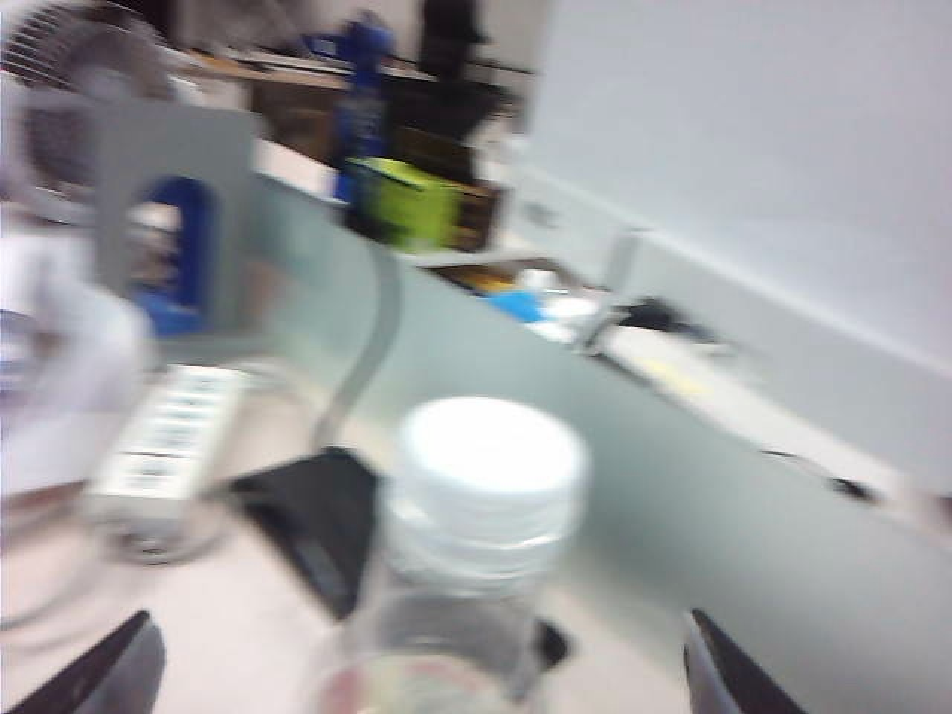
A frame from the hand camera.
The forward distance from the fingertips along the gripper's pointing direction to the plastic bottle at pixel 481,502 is 0.032 m.
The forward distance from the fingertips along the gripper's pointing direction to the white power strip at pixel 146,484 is 0.255 m.
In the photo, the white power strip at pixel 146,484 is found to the left of the gripper.
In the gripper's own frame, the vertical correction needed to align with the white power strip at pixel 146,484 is 0.210 m down.
